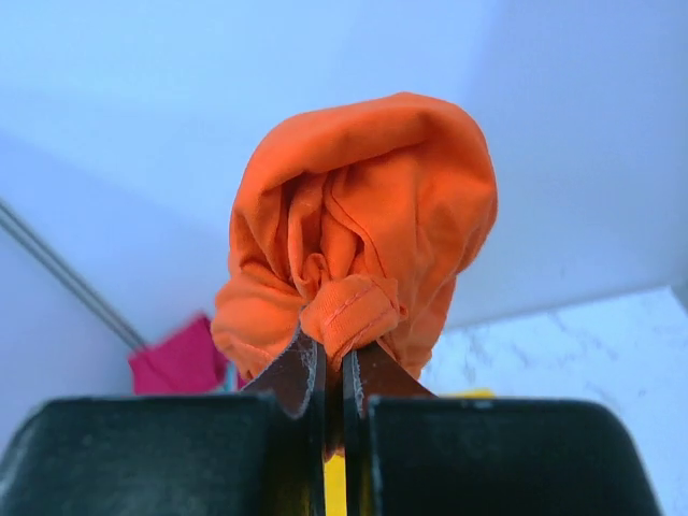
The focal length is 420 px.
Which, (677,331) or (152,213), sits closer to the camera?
(677,331)

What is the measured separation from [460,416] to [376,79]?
0.637m

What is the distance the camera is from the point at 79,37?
616 mm

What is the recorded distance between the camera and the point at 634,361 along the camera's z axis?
67.0 centimetres

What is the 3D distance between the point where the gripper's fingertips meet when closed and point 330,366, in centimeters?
5.5

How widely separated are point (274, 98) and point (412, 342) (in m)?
0.579

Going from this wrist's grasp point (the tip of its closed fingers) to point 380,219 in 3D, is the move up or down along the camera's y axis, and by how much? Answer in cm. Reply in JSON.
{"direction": "up", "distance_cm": 3.4}

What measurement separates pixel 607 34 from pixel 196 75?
57.3 centimetres

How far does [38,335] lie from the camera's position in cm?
85.7

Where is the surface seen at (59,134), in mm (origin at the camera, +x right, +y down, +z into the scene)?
(-493, -216, 724)

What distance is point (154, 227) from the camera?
829 millimetres

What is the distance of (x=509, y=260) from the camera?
76.8 centimetres

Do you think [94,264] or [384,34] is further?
[94,264]

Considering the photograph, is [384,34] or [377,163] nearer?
[377,163]

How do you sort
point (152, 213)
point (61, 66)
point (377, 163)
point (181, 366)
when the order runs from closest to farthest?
point (377, 163), point (61, 66), point (152, 213), point (181, 366)

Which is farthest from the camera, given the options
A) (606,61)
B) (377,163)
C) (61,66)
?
(61,66)

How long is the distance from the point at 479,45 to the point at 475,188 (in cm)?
51.5

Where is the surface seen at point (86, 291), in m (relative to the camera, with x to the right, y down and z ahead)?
(-0.589, 0.076, 0.959)

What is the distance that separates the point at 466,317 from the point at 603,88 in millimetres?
472

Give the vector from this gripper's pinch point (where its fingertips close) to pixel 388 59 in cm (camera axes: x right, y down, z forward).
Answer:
(6.7, -30.2, 43.9)

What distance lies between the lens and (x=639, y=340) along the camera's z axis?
0.695 metres

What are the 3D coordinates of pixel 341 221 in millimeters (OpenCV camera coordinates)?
(0, -12, 141)

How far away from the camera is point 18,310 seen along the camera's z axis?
0.835m

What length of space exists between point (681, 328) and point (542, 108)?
43.1 centimetres

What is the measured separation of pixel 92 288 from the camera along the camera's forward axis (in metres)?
0.962

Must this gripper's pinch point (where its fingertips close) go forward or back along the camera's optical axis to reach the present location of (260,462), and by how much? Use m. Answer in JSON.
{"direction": "back", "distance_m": 0.114}

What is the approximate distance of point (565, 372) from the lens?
70.9 centimetres
